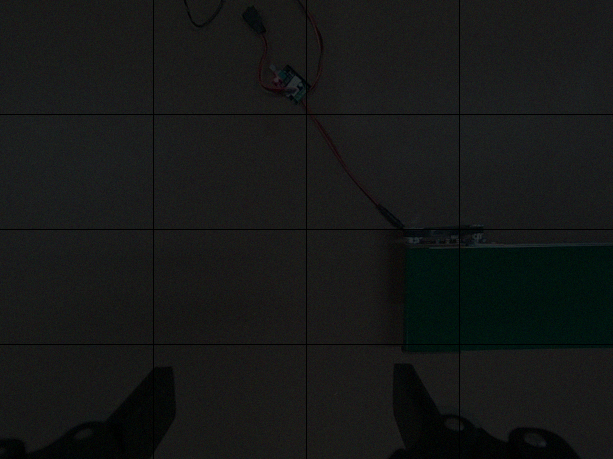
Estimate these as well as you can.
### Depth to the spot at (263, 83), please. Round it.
0.54 m

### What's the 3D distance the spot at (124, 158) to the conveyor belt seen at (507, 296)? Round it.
0.59 m

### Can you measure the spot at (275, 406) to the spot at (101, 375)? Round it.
0.29 m

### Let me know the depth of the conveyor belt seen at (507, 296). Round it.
0.51 m

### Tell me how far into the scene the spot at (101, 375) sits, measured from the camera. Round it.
0.60 m

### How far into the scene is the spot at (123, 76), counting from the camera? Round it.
0.54 m

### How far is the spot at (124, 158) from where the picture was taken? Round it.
0.56 m

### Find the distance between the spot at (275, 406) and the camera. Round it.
0.61 m

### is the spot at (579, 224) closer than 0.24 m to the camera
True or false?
false

